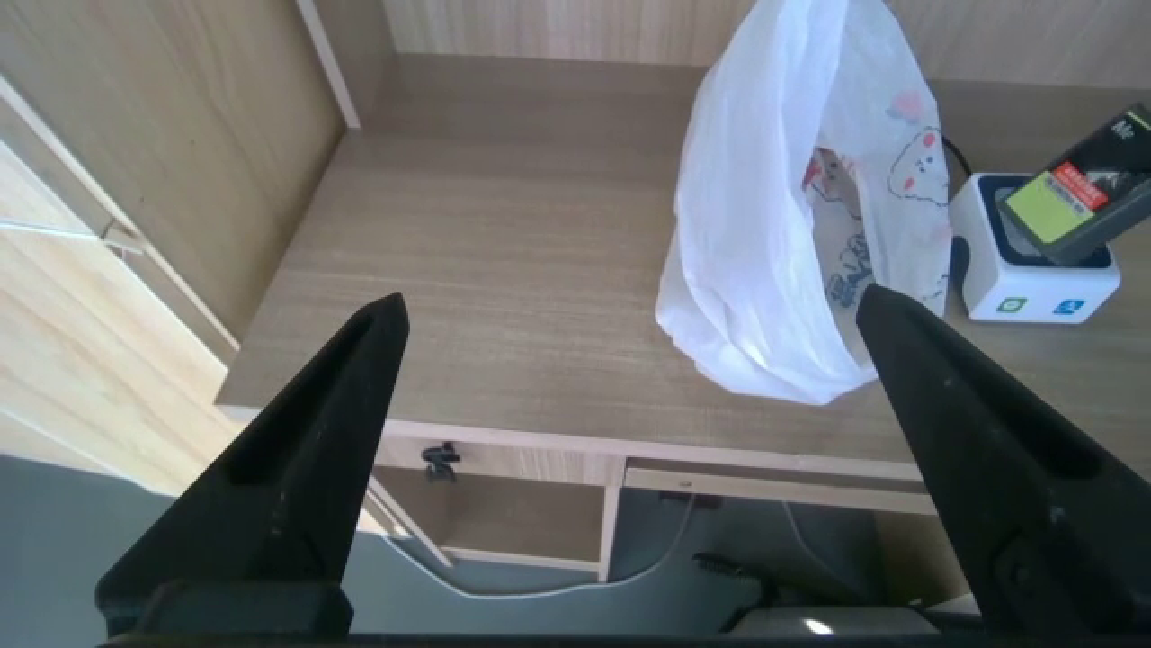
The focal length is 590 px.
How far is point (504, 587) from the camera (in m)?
1.009
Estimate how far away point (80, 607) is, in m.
1.085
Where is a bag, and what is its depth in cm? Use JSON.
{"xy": [774, 177], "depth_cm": 35.1}
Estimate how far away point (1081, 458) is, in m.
0.082
